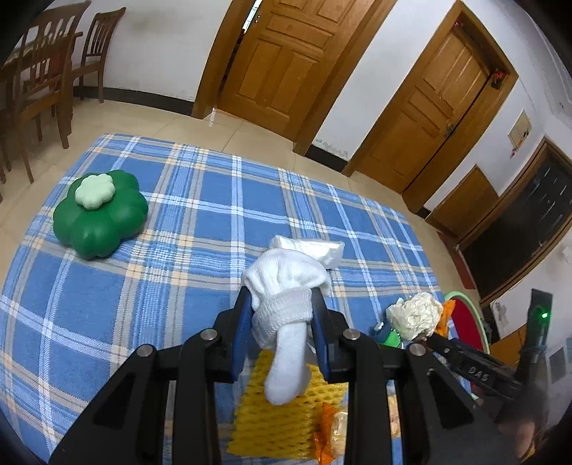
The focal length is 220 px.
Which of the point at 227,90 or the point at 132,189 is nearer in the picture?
the point at 132,189

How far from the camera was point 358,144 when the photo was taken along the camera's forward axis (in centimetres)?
158.3

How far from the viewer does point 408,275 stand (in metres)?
0.28

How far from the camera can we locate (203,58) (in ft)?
3.65

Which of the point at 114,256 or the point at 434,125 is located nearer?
the point at 114,256

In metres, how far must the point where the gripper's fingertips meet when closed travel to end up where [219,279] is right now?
0.07

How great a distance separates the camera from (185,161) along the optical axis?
24.5 centimetres

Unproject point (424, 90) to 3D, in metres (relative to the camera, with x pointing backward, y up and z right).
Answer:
(-1.290, 1.273, 1.232)

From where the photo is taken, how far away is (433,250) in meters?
1.71

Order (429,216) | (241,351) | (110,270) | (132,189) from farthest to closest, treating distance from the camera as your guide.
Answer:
(429,216) → (132,189) → (110,270) → (241,351)

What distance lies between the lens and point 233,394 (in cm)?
11.8

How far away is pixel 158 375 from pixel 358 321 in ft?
0.61

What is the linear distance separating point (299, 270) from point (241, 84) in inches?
77.44

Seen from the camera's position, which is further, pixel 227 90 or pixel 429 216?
pixel 429 216

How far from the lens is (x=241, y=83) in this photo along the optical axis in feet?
4.99

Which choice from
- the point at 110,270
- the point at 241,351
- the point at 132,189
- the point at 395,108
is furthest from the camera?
the point at 395,108

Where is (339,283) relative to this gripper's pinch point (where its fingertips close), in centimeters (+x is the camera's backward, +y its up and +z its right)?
(-9.0, -1.3, 5.9)

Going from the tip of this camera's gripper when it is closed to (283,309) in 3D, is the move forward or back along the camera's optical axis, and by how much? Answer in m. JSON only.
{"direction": "back", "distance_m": 0.031}

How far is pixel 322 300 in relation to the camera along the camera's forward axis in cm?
10.4

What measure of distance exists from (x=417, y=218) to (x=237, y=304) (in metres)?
2.38

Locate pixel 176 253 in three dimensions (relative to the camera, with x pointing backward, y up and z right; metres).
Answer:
(-0.169, -0.014, -0.089)

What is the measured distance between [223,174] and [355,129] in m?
1.58

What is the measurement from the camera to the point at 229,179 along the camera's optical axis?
0.25 metres

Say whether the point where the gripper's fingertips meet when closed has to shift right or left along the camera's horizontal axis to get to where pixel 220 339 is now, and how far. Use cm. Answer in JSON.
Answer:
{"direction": "left", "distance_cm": 2.4}

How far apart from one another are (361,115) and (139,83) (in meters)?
1.83

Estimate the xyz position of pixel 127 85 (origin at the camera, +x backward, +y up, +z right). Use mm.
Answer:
(-1171, 1288, -1321)

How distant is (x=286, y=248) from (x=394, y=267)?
18.4 cm
